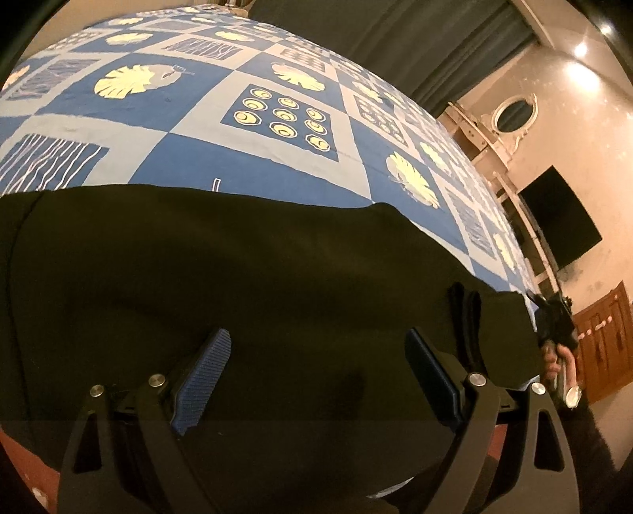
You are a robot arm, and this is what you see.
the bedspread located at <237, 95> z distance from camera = 258 mm.
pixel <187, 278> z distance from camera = 113 mm.
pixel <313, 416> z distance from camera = 110 mm.
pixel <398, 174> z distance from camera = 358 mm.
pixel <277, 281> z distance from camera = 137 mm.
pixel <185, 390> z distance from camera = 63 mm.
